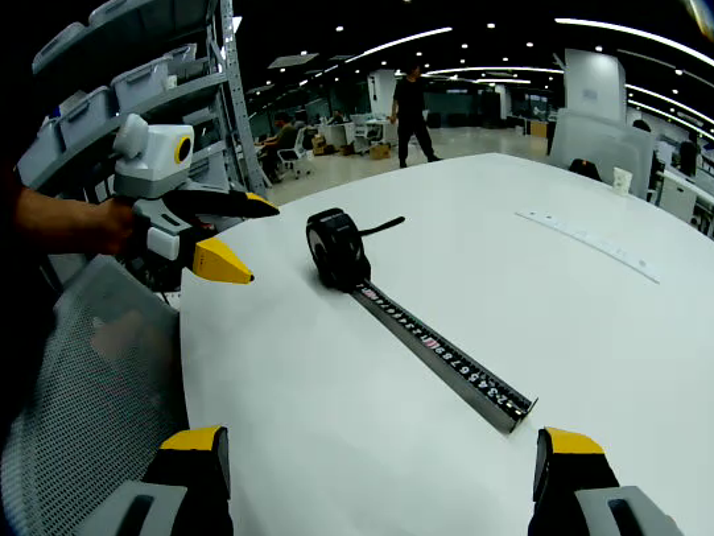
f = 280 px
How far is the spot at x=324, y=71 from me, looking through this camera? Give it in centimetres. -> Somewhere near 530.5 centimetres.
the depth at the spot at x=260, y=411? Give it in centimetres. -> The spot at x=260, y=411 sits about 20.6 centimetres away.
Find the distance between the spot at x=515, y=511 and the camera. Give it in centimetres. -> About 10.3 centimetres from the camera.
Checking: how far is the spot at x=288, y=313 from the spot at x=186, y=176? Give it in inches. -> Roughly 7.7 inches.
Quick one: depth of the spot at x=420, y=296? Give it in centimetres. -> Depth: 30.0 centimetres.
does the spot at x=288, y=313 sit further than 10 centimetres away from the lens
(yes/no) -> yes
